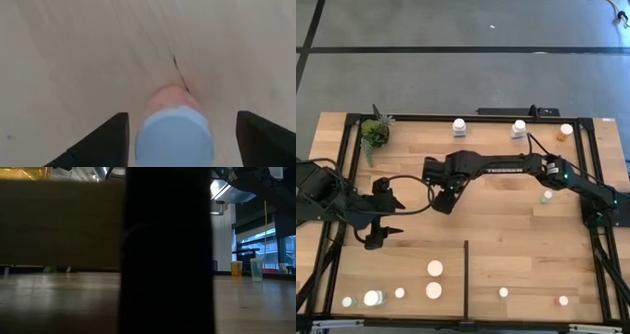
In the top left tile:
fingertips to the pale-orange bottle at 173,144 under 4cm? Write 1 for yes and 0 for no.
1
